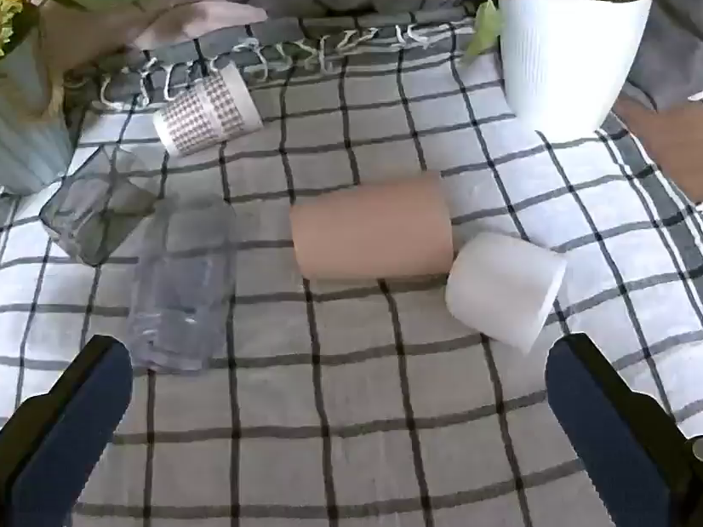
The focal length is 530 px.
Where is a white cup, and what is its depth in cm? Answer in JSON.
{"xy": [502, 280], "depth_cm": 31.0}
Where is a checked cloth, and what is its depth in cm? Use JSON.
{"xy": [356, 514], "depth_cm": 27.1}
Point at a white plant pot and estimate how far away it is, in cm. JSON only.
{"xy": [568, 49], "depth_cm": 39.2}
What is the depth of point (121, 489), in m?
0.288
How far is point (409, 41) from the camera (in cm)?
57.9
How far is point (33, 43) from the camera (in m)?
0.414
